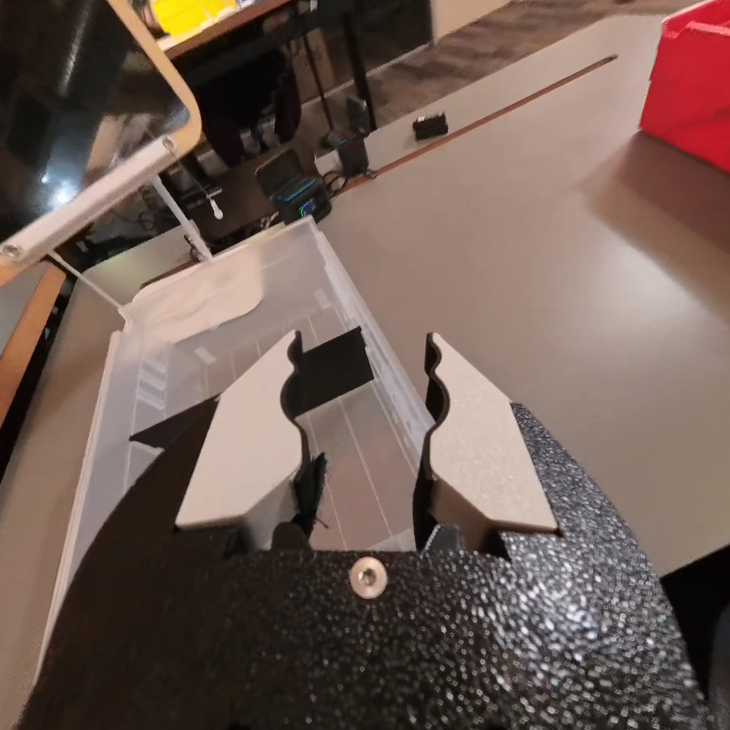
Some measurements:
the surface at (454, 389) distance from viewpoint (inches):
3.8
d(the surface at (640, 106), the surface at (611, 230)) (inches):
10.8
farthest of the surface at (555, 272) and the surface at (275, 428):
surface at (555, 272)
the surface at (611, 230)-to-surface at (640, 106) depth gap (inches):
4.2
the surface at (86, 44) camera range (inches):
11.9
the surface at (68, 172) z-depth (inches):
12.1
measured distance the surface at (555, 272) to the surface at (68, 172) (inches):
19.8
